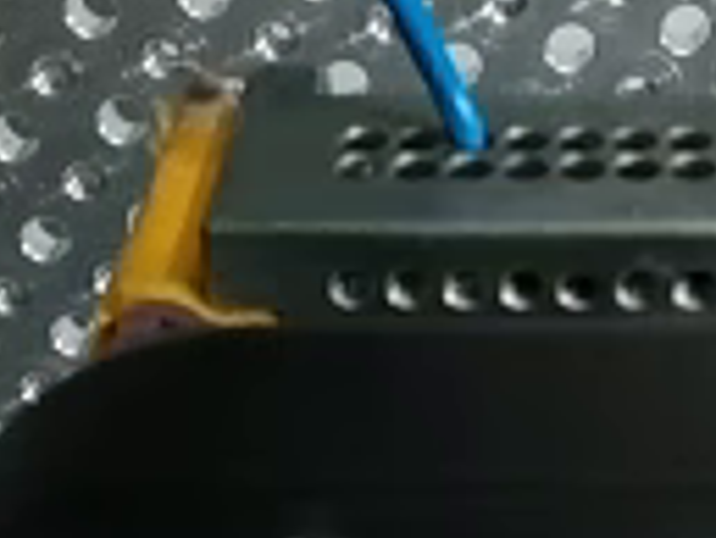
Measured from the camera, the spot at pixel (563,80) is 28.9 cm away.
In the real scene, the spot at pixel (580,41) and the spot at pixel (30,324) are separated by 11.6 cm, point to point.
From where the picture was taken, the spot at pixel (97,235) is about 30.8 cm away.
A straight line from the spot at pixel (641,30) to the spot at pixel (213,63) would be 7.5 cm long.
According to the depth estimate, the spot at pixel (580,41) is 28.5 cm from the camera.
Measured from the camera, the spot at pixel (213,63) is 29.2 cm away.
